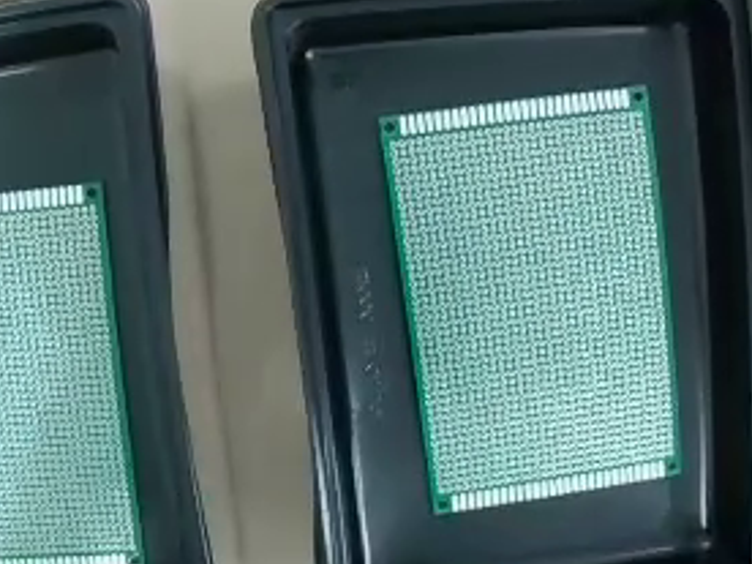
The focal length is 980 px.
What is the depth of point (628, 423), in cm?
29.1
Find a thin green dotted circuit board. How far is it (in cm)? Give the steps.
Position in the image: (529, 224)
Edge pixels: (513, 103), (561, 495)
Size in the image = √((561 − 513)² + (495 − 103)²) = 395 px
Physical size ≈ 11.9 cm
Distance from the camera = focal length × physical size / size in the image = 980 × 11.9 / 395 = 29.5 cm
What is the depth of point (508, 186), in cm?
27.4
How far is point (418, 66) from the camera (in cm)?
26.6
